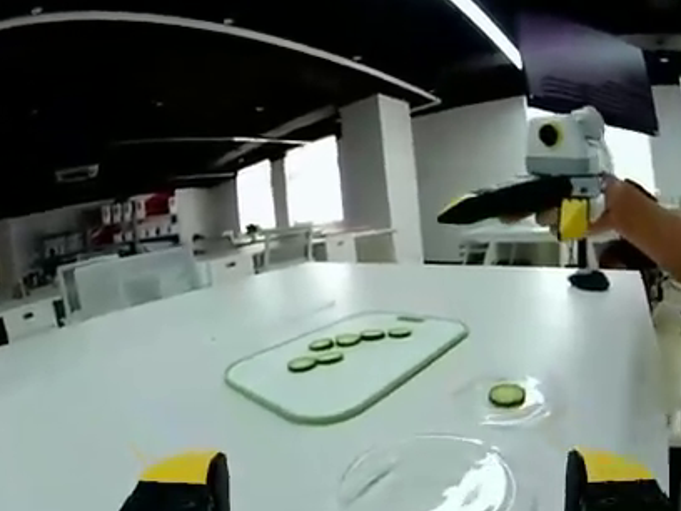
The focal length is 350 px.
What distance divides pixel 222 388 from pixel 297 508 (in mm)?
211

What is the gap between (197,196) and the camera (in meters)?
5.945

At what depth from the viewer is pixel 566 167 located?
287 mm

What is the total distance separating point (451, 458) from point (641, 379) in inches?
8.12

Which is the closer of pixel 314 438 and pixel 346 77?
pixel 314 438

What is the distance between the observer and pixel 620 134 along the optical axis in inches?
125.63

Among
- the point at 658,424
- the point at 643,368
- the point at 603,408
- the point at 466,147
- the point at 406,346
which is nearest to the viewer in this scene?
the point at 658,424

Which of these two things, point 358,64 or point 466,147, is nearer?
point 358,64

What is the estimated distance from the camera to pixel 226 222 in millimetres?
6197

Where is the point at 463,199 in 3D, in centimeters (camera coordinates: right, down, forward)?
(11.5, -5.4, 31.7)

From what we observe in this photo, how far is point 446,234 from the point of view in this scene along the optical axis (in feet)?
17.318

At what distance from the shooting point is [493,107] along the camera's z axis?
4502 mm

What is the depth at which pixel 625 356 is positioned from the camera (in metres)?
0.272

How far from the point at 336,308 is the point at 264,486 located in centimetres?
47.1

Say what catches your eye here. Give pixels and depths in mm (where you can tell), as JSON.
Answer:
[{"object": "white table", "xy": [100, 411]}, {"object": "clear petri dish", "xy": [504, 398]}, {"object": "pale green board", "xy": [346, 361], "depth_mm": 387}]

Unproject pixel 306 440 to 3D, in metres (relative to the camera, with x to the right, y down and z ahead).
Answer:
(-0.031, 0.143, 0.249)

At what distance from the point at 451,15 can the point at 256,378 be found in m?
3.539

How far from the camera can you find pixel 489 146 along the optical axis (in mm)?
4624
